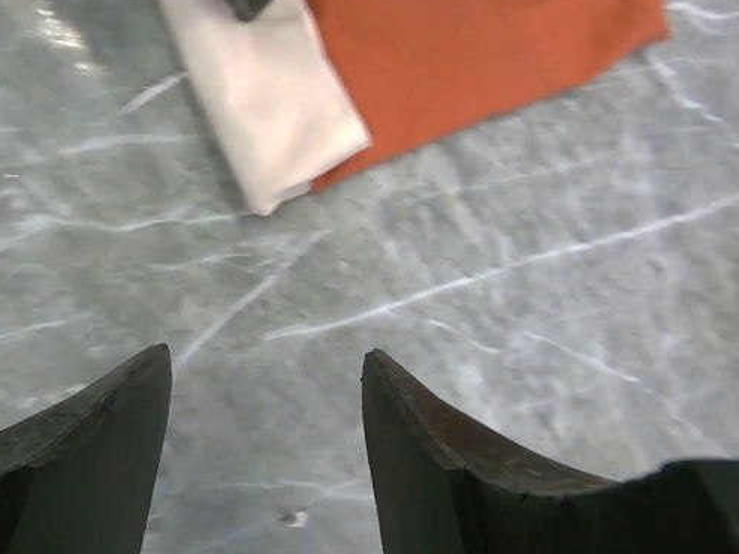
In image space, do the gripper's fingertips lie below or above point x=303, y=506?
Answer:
above
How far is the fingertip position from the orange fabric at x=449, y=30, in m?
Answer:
roughly 0.158 meters
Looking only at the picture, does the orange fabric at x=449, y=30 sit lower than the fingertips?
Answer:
no
